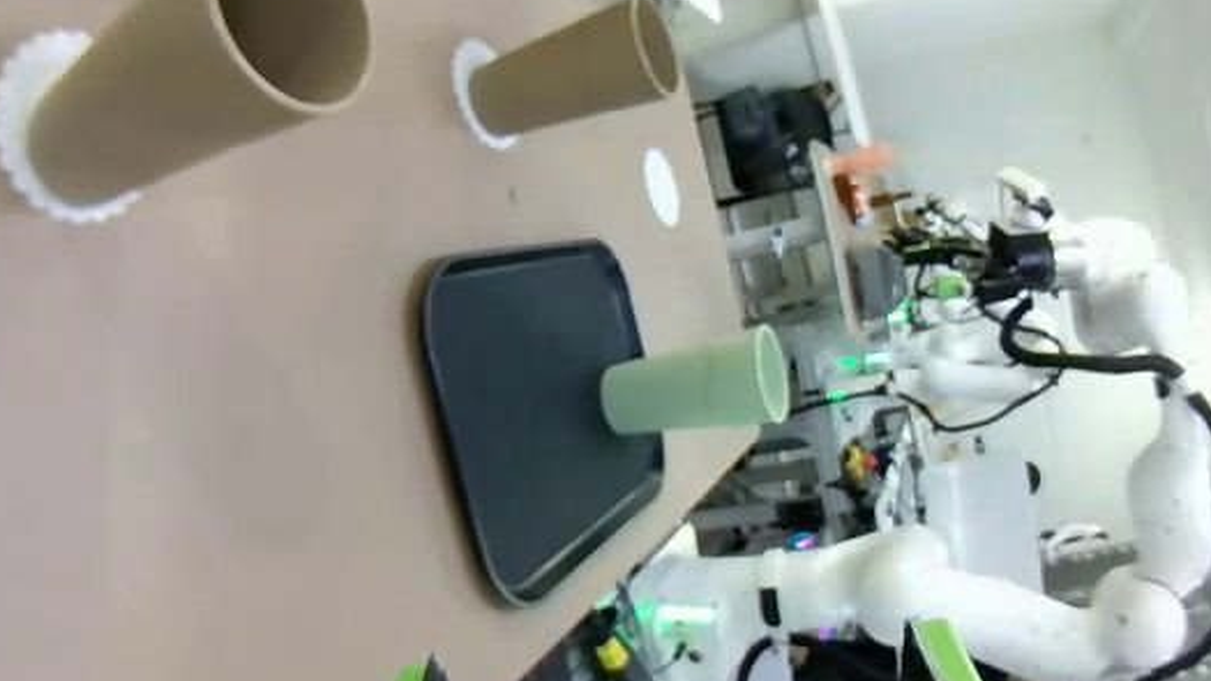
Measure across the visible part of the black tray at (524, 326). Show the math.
True span ≈ 26.0 cm
Opposite edges: (508, 252), (582, 560)
Span in the image = √((582 - 508)² + (560 - 252)²) = 317 px
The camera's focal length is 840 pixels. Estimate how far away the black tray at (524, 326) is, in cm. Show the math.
Distance from the camera = focal length × true span / span in the image = 840 × 26.0 / 317 = 68.9 cm
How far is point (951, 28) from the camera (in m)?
4.071
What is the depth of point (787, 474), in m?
2.936
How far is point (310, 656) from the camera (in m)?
0.413
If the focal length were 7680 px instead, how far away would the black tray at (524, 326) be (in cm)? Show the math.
Distance from the camera = focal length × true span / span in the image = 7680 × 26.0 / 317 = 629.9 cm
